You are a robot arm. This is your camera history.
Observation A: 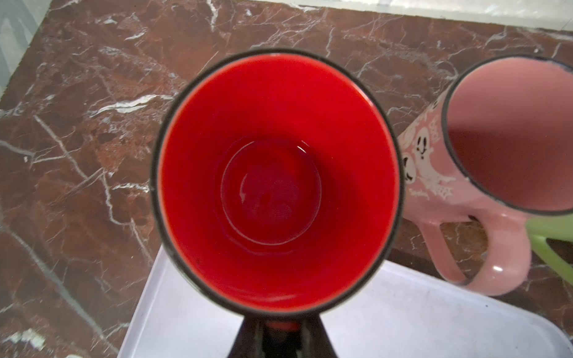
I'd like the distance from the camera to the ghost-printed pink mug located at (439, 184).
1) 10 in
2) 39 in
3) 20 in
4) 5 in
4
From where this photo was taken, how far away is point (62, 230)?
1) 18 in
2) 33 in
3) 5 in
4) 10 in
4
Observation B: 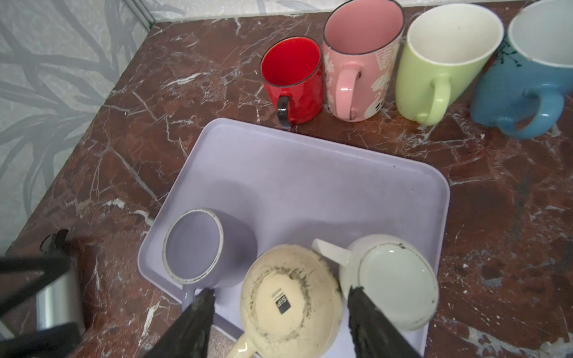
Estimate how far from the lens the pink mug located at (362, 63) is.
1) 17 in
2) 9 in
2
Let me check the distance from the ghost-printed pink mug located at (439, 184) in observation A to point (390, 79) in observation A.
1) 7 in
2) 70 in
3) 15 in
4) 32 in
1
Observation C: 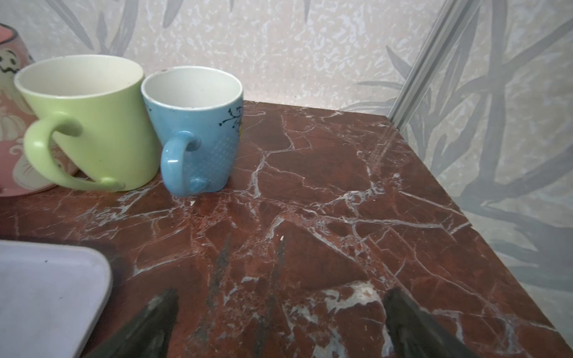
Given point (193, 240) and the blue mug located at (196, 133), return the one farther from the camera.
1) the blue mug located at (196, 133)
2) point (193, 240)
2
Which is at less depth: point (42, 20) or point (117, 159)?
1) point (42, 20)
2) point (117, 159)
2
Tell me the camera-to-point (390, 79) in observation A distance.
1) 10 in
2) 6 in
1
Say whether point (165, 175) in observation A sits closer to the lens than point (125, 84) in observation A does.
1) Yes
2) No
1
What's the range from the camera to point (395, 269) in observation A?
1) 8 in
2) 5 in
1
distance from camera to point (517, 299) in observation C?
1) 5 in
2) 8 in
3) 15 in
2
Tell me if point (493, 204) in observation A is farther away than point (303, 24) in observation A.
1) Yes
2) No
2
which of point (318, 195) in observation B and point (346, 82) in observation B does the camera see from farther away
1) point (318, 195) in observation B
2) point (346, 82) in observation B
1
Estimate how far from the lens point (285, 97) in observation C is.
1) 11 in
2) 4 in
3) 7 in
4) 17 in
4
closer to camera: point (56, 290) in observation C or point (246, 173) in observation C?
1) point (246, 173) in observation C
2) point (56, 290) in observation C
2
